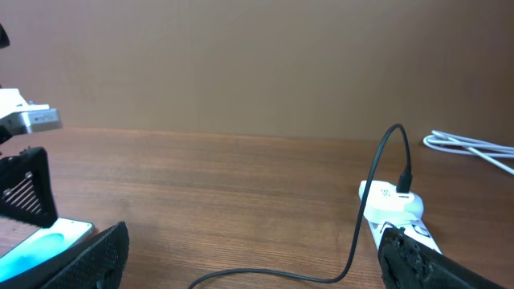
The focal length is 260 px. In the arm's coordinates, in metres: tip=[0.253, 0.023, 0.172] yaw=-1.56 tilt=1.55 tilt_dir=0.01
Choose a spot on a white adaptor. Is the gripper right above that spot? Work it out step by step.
White adaptor: pixel (393, 208)
Where the gripper would land: below the image
Gap right in the image ≈ 0.170 m
Gap up in the image ≈ 0.183 m
Image right, in the arm's axes = (cos(yaw), sin(yaw)) = (cos(-1.56), sin(-1.56)) = (0.011, -1.000)
Image up, in the arm's axes = (-sin(yaw), cos(yaw)) = (1.000, 0.011)
Move = gap right × image right + gap up × image up = 0.170 × (0.011, -1.000) + 0.183 × (1.000, 0.011) = (0.185, -0.168) m
Target = tip + move = (0.253, 0.023) + (0.185, -0.168) = (0.438, -0.145) m
Distance to move = √(0.185² + (-0.168)²) = 0.250 m
Lined up (within 0.02 m)? 0.250 ≥ 0.02, so no
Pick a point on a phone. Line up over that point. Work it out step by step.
Phone: pixel (46, 243)
Where the gripper would land: below the image
Gap right in the image ≈ -0.259 m
Gap up in the image ≈ 0.164 m
Image right, in the arm's axes = (cos(yaw), sin(yaw)) = (cos(-1.56), sin(-1.56)) = (0.011, -1.000)
Image up, in the arm's axes = (-sin(yaw), cos(yaw)) = (1.000, 0.011)
Move = gap right × image right + gap up × image up = -0.259 × (0.011, -1.000) + 0.164 × (1.000, 0.011) = (0.161, 0.261) m
Target = tip + move = (0.253, 0.023) + (0.161, 0.261) = (0.414, 0.284) m
Distance to move = √(0.161² + 0.261²) = 0.307 m
Lined up before moving (within 0.02 m)? 0.307 ≥ 0.02, so no
